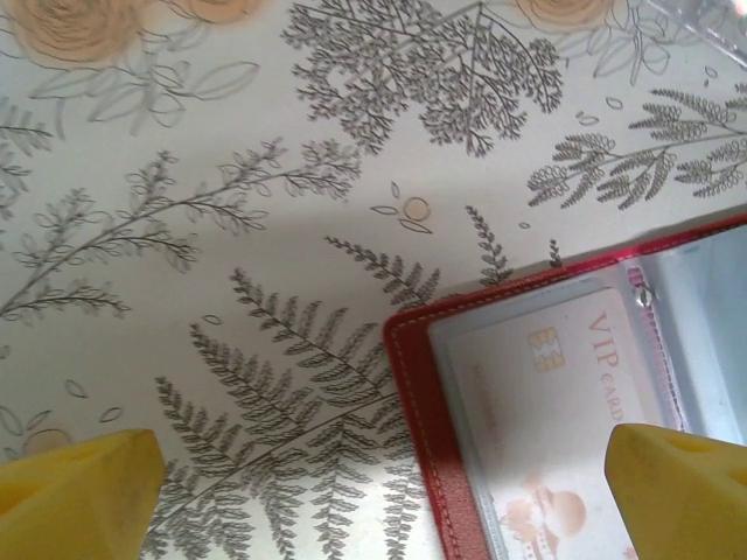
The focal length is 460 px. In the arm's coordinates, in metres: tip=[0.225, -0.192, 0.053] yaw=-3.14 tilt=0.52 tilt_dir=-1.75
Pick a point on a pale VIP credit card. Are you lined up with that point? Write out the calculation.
Pale VIP credit card: at (549, 378)
Where the gripper would land: (370, 404)
Offset right in the picture ≈ 0.052 m
Offset up in the picture ≈ 0.008 m
Picture right, in the arm's axes = (cos(yaw), sin(yaw)) = (cos(-3.14), sin(-3.14)) = (-1.000, -0.002)
Picture up, in the arm's axes = (-sin(yaw), cos(yaw)) = (0.002, -1.000)
Move = offset right × picture right + offset up × picture up = 0.052 × (-1.000, -0.002) + 0.008 × (0.002, -1.000) = (-0.052, -0.008) m
Goal = tip + move = (0.225, -0.192) + (-0.052, -0.008) = (0.173, -0.200) m
Length of the move = √((-0.052)² + (-0.008)²) = 0.053 m
Lined up (within 0.02 m)? 0.053 ≥ 0.02, so no
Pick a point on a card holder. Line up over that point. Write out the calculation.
Card holder: at (519, 372)
Where the gripper would land: (370, 404)
Offset right in the picture ≈ 0.043 m
Offset up in the picture ≈ 0.010 m
Picture right, in the arm's axes = (cos(yaw), sin(yaw)) = (cos(-3.14), sin(-3.14)) = (-1.000, -0.002)
Picture up, in the arm's axes = (-sin(yaw), cos(yaw)) = (0.002, -1.000)
Move = offset right × picture right + offset up × picture up = 0.043 × (-1.000, -0.002) + 0.010 × (0.002, -1.000) = (-0.043, -0.010) m
Goal = tip + move = (0.225, -0.192) + (-0.043, -0.010) = (0.182, -0.202) m
Length of the move = √((-0.043)² + (-0.010)²) = 0.044 m
Lined up already (within 0.02 m)? 0.044 ≥ 0.02, so no
